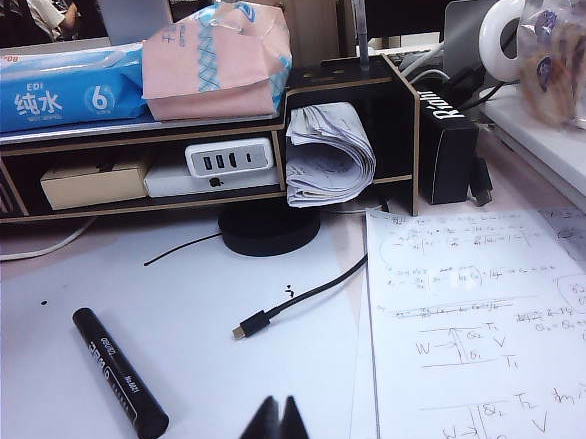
Prompt: If this photo were flipped horizontally, would the pink tissue pack appear on the left or right side of the gripper?
Response: Right.

Prompt: Which way should the gripper move sideways to back away from the pink tissue pack, left or right, from the camera's view?
Response: Right.

